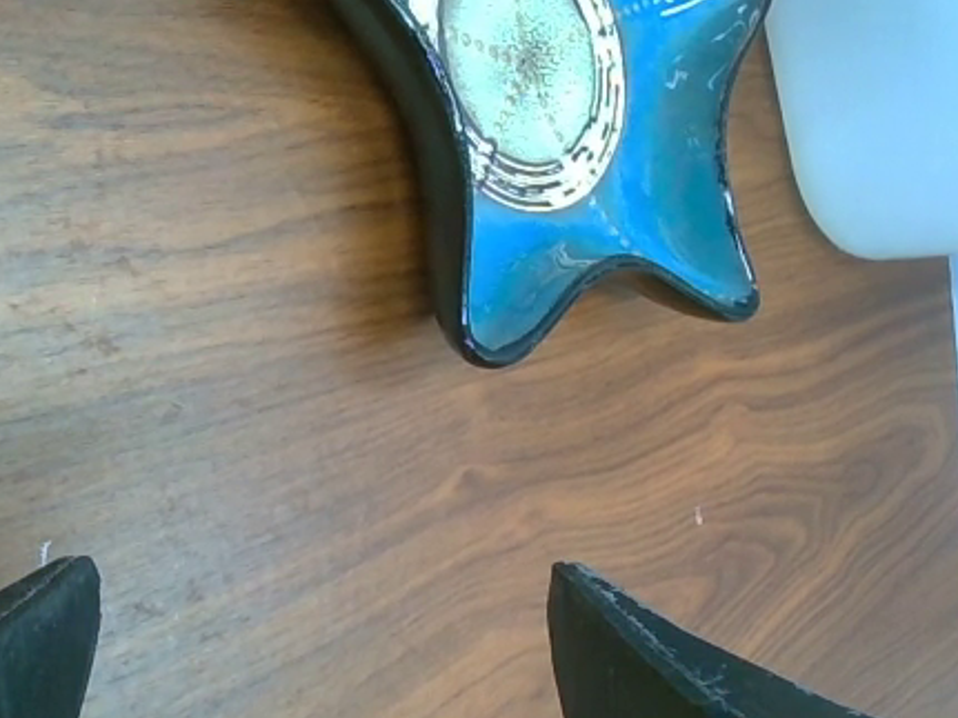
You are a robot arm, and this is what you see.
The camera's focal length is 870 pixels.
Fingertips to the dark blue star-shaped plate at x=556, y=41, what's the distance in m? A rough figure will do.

Around 0.23 m

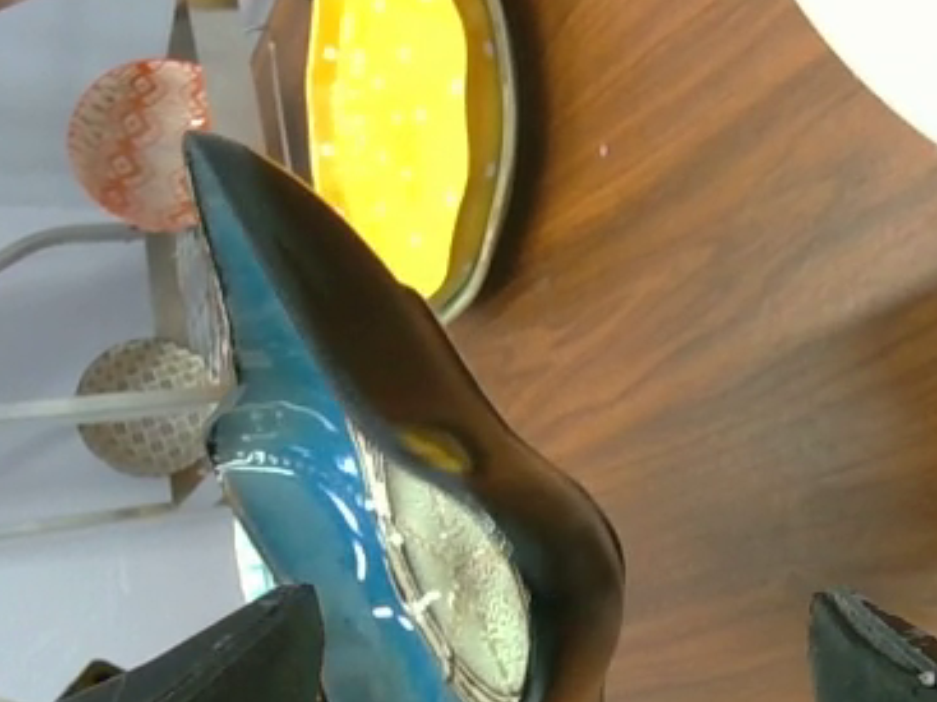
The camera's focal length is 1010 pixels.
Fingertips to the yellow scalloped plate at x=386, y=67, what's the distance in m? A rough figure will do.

Around 0.42 m

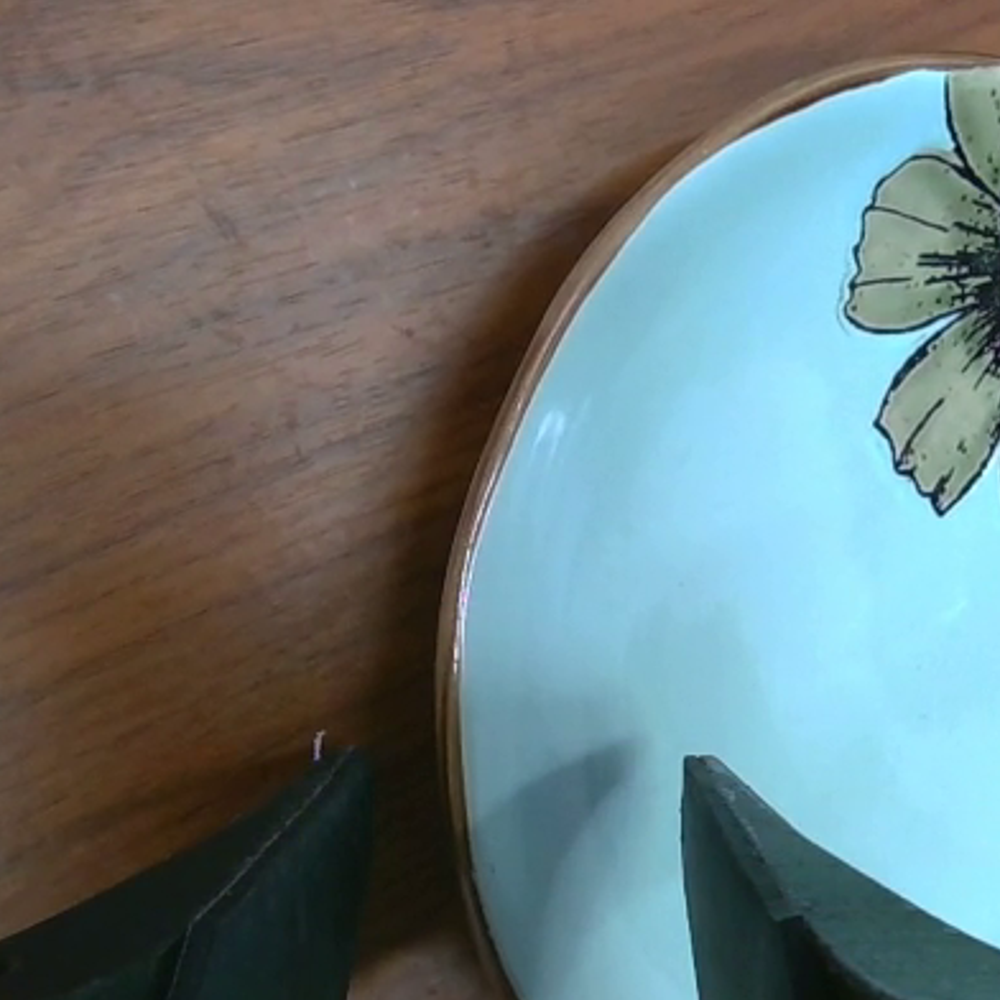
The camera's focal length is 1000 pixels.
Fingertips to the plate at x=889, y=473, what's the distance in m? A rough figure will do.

Around 0.08 m

